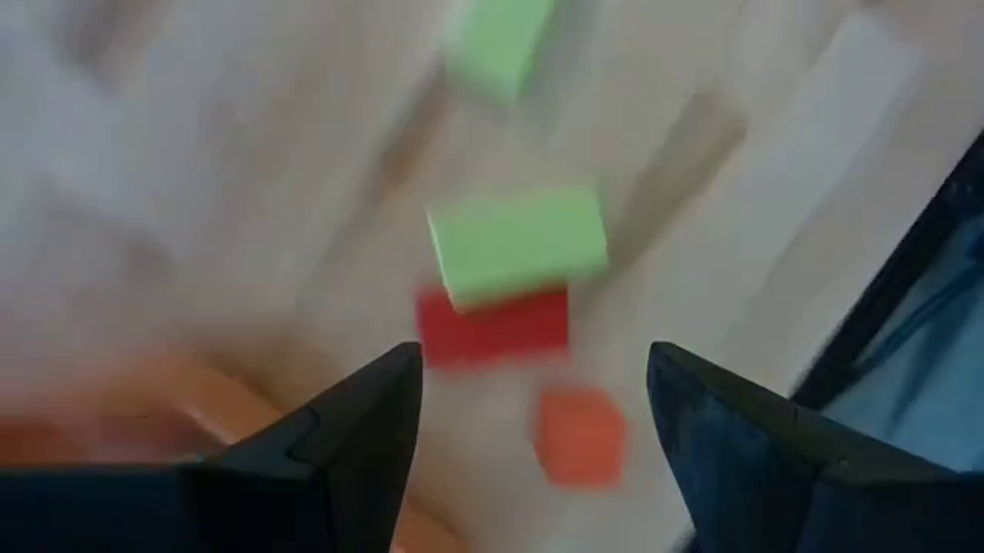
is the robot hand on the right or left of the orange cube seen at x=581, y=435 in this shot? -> left
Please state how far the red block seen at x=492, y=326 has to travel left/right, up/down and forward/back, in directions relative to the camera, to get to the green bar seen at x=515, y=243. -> right 8 millimeters / up 31 millimeters / back 23 millimeters
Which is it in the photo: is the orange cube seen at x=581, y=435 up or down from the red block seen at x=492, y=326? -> down
